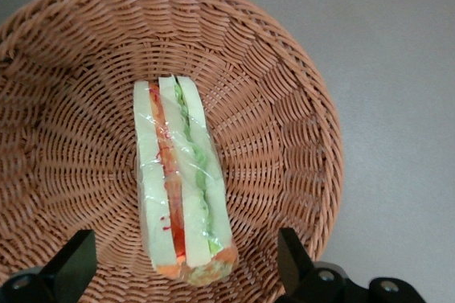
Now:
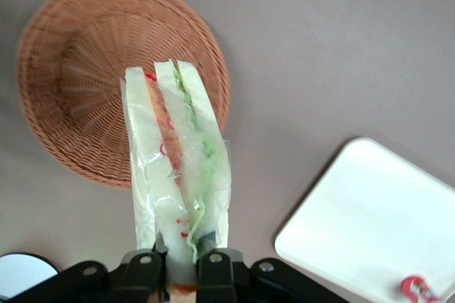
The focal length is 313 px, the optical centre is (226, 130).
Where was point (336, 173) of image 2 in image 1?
out of view
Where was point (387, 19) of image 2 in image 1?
out of view
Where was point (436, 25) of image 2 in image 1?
out of view
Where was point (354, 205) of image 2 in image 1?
out of view
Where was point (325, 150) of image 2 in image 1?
out of view
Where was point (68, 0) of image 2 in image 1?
out of view
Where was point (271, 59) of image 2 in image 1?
[386, 196]
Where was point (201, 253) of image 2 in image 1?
on the gripper
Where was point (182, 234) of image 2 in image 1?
moved
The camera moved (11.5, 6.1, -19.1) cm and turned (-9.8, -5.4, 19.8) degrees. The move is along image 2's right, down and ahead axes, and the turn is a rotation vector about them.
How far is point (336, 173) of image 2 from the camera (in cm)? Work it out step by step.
Match in image 1: out of view, so can't triangulate
Depth ~ 53.0 cm
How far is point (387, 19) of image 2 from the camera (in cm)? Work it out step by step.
Match in image 1: out of view, so can't triangulate
Depth ~ 45.4 cm
